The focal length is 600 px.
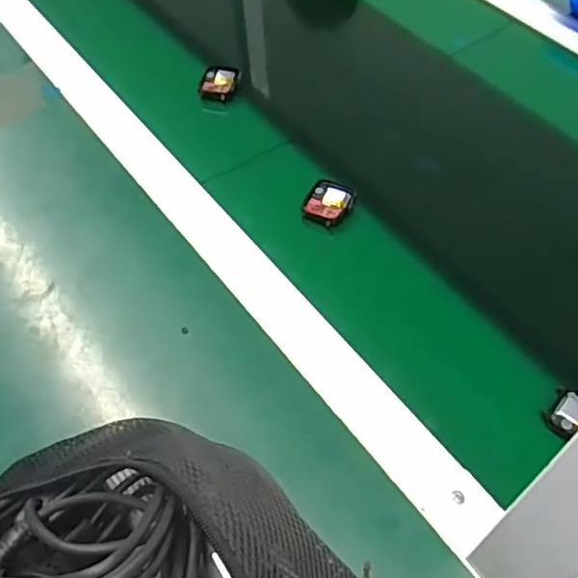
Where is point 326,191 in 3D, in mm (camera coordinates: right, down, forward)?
(32, -79, 525)

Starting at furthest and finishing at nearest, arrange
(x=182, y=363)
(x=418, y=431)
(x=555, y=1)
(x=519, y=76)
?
(x=555, y=1) → (x=519, y=76) → (x=182, y=363) → (x=418, y=431)

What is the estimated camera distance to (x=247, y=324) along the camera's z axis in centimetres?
44.1

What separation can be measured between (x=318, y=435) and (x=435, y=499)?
8.4cm

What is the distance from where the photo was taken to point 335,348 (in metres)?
0.427

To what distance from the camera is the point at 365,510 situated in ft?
1.155

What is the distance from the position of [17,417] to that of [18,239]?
0.558 feet

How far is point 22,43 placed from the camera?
2.212 feet

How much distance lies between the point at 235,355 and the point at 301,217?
0.473 ft

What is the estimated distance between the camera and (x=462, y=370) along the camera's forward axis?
408mm

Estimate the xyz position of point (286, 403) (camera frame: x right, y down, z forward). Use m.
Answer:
(-0.001, 0.080, 0.402)

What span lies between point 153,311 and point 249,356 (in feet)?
0.288

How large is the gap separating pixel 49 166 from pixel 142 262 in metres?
0.157

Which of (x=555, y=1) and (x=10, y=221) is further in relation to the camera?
(x=555, y=1)

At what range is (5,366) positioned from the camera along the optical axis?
16.90 inches

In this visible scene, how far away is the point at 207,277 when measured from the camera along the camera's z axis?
18.70 inches

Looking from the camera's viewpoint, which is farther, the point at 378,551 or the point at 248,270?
the point at 248,270

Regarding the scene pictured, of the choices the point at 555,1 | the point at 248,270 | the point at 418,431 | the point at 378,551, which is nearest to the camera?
the point at 378,551

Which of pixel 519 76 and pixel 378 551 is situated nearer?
pixel 378 551

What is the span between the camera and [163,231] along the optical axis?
510 millimetres

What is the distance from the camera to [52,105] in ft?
2.046

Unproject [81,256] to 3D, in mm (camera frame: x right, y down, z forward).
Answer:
(-170, -23, 496)

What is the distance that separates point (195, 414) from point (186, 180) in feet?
0.764
